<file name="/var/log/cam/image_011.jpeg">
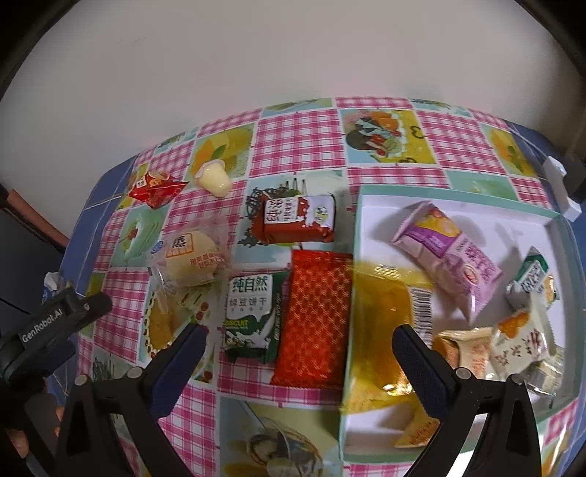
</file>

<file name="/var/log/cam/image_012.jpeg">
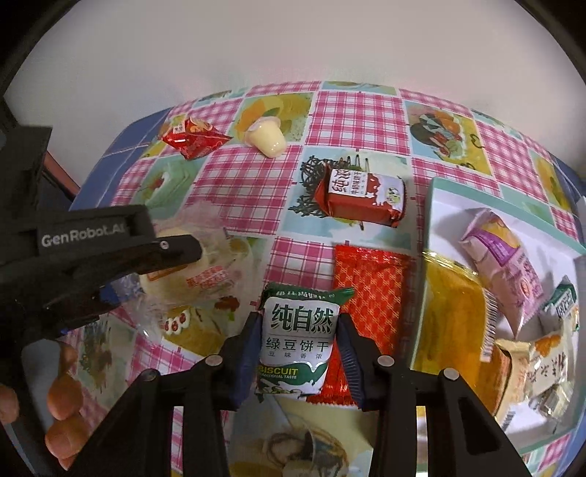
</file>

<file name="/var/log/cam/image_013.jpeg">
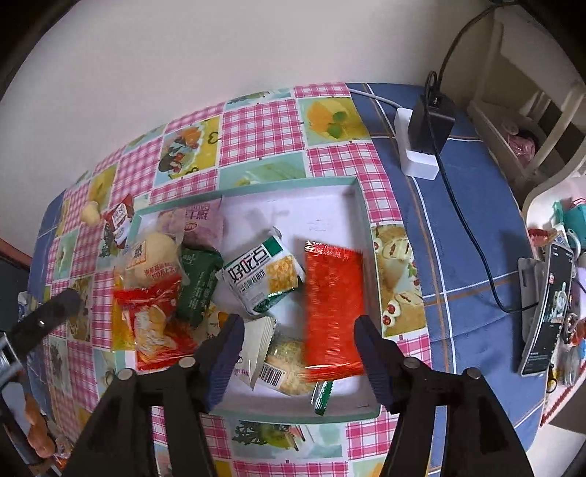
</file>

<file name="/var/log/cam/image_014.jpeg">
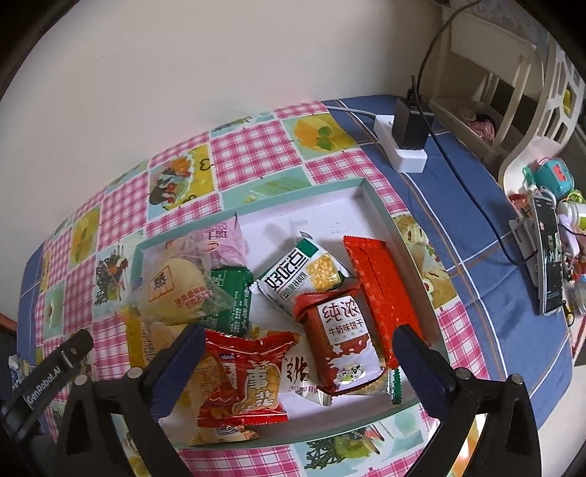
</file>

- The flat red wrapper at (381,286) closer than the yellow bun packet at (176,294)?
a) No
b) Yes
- a) No
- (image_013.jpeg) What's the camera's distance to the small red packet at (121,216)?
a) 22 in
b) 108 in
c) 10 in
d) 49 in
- c) 10 in
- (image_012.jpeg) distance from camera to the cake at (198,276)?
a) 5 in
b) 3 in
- a) 5 in
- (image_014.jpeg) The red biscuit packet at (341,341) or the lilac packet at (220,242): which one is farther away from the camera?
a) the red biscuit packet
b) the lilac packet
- b) the lilac packet
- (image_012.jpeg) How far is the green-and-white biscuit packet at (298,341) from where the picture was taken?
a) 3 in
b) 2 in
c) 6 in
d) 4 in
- d) 4 in
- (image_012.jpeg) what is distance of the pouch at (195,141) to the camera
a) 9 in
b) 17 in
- a) 9 in
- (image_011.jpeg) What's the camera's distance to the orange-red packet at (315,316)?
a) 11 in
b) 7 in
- b) 7 in
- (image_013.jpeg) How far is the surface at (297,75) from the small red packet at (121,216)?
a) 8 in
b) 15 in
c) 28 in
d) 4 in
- b) 15 in
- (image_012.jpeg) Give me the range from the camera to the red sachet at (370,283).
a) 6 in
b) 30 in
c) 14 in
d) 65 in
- a) 6 in
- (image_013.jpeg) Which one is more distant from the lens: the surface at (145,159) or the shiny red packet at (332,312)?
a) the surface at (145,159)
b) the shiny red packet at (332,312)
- a) the surface at (145,159)
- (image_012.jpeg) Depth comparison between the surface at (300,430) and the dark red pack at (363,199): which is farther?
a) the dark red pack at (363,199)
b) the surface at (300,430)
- a) the dark red pack at (363,199)
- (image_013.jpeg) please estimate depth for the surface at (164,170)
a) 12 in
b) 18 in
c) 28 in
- a) 12 in
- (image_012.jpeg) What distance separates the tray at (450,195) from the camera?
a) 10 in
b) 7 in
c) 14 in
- b) 7 in
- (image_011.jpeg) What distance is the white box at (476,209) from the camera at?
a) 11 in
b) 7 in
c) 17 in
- b) 7 in
